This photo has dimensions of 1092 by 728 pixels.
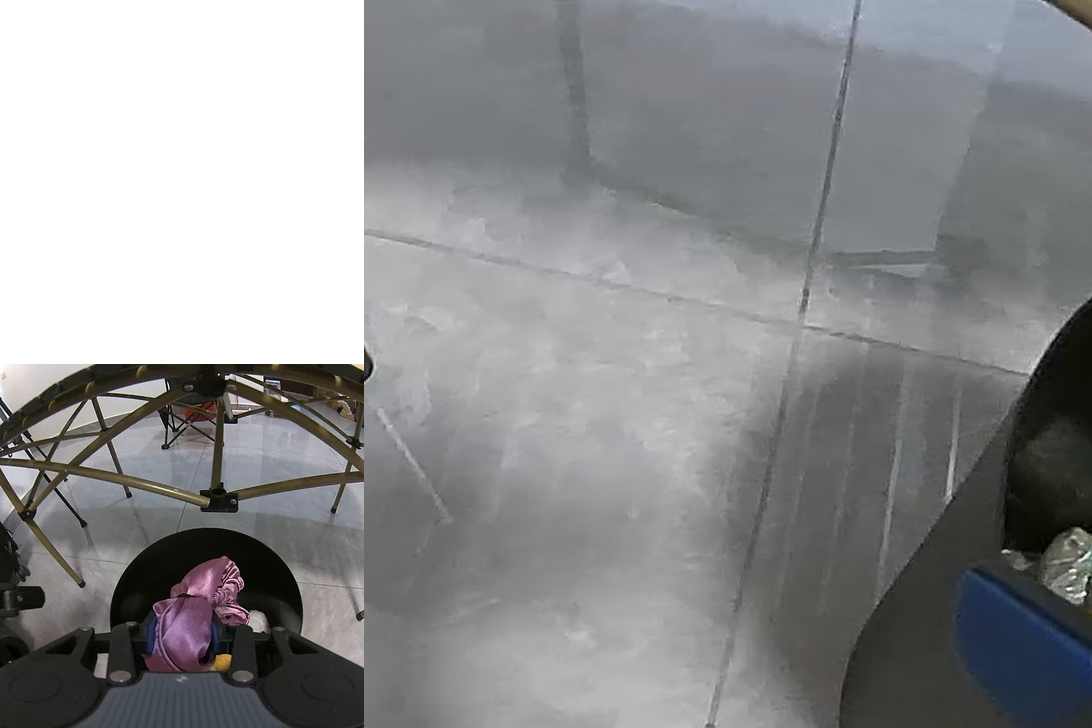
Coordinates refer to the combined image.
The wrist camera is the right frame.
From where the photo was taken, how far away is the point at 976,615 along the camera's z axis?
5.27 inches

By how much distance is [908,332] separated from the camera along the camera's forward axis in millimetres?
597

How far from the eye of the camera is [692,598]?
0.51 metres

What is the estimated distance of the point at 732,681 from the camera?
49.1cm

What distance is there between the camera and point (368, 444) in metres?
0.54

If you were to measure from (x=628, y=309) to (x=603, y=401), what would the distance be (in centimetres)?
6.3

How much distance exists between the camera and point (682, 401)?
565 millimetres

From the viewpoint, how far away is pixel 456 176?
63.1 centimetres

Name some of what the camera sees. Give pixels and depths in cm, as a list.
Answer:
- grey tile floor (520, 191): 62.9 cm

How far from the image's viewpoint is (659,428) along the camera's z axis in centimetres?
55.5

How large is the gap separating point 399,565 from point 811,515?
228mm

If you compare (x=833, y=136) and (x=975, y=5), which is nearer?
(x=833, y=136)

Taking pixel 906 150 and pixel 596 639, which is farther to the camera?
pixel 906 150

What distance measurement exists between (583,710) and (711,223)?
1.026 feet

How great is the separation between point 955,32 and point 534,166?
349 mm

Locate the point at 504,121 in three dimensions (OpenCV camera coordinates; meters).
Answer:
(-0.154, -0.169, 0.656)

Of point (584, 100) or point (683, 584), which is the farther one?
point (584, 100)

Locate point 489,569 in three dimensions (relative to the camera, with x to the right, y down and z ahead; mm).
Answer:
(-127, 111, 509)
